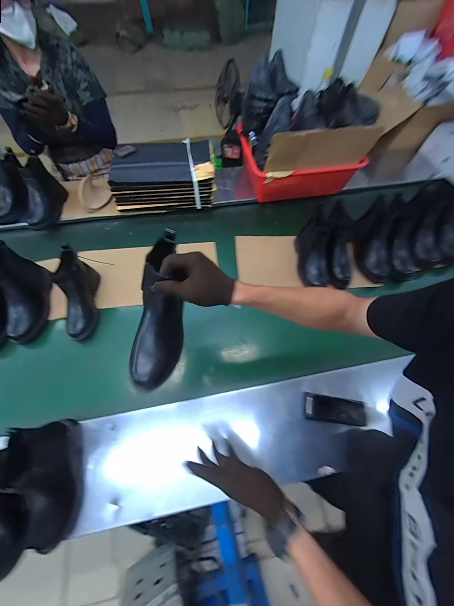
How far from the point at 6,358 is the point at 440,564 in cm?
97.5

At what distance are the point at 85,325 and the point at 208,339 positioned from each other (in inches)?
14.86

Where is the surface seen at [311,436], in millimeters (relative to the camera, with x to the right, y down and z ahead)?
(218, 342, 567)

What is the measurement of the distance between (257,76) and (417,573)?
44.64 inches

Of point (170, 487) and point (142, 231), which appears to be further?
point (142, 231)

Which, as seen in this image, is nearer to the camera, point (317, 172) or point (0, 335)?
point (0, 335)

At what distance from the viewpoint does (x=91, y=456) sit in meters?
0.546

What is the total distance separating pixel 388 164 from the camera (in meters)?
1.060

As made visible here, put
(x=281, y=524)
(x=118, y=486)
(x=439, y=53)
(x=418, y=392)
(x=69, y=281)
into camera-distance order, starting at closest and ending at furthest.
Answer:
(x=418, y=392)
(x=281, y=524)
(x=118, y=486)
(x=69, y=281)
(x=439, y=53)

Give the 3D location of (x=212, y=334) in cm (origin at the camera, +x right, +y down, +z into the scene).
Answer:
(-4.6, 10.2, 71.1)

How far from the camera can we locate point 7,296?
2.073ft

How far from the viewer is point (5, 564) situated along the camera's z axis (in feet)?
1.458

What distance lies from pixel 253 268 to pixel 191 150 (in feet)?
1.744

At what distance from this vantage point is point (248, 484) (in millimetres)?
354

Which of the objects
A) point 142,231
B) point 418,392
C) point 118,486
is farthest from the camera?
point 142,231

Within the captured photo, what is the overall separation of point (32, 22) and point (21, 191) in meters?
0.481

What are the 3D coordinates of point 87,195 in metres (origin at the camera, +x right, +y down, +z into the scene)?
(-0.543, -0.420, 0.856)

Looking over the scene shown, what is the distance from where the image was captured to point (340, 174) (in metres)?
0.814

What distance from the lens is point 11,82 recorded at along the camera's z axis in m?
0.736

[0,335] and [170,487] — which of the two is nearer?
[170,487]

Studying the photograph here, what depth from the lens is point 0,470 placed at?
0.412m

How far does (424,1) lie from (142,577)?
239.9cm

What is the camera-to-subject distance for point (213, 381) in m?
0.685
